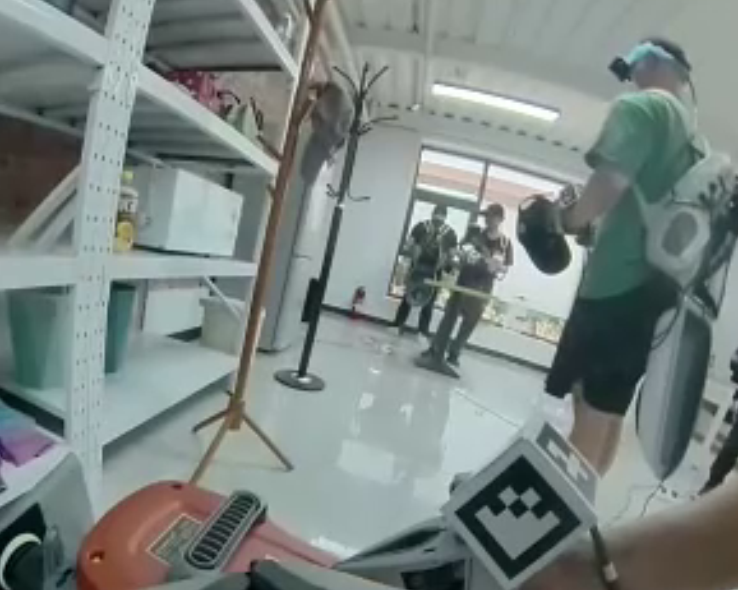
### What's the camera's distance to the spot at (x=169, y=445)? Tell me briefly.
The estimated depth of the spot at (x=169, y=445) from the camera is 106.3 centimetres.

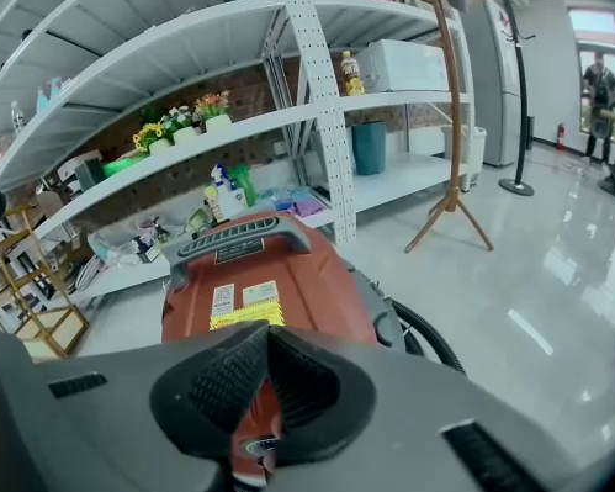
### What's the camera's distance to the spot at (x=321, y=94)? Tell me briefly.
The estimated depth of the spot at (x=321, y=94) from the camera is 53.5 centimetres.

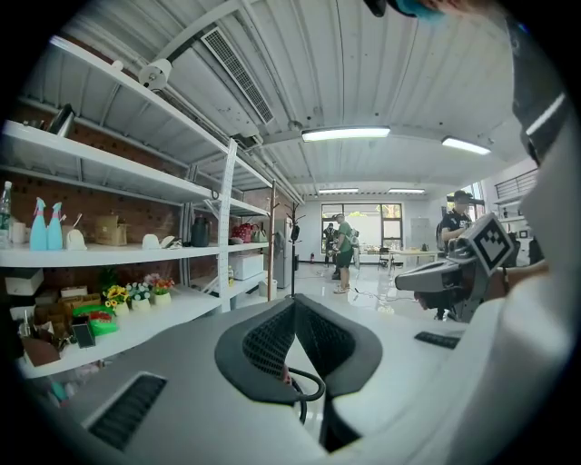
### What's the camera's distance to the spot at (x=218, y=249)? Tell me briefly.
The estimated depth of the spot at (x=218, y=249) from the camera is 97.5 centimetres.

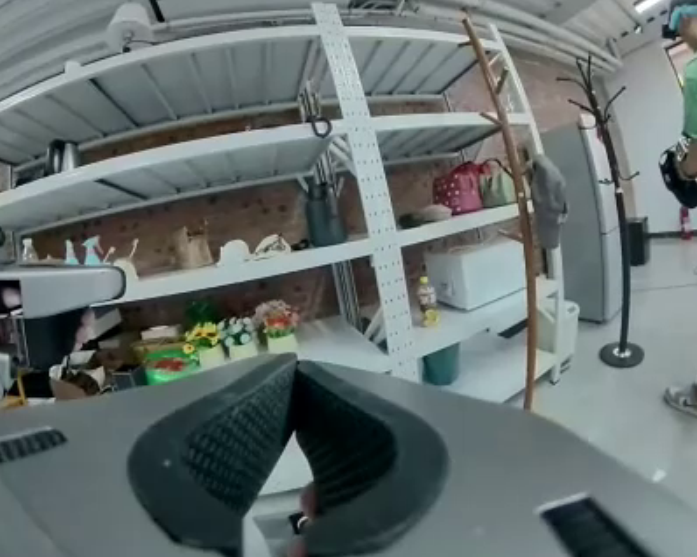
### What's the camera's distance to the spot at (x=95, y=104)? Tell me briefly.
The estimated depth of the spot at (x=95, y=104) from the camera is 67.8 centimetres.

